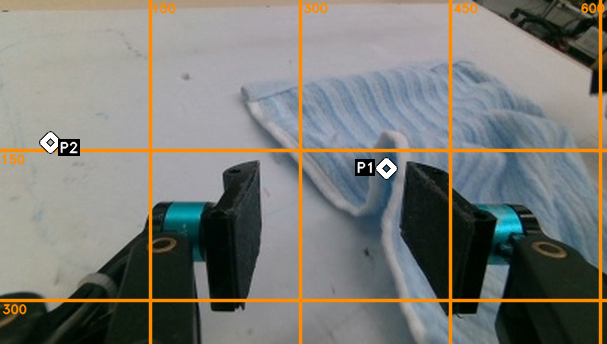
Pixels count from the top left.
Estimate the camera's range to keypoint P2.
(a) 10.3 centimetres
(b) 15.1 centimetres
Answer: b
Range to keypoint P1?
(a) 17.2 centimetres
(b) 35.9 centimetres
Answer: a
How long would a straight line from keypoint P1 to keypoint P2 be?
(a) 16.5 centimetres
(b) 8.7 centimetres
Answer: a
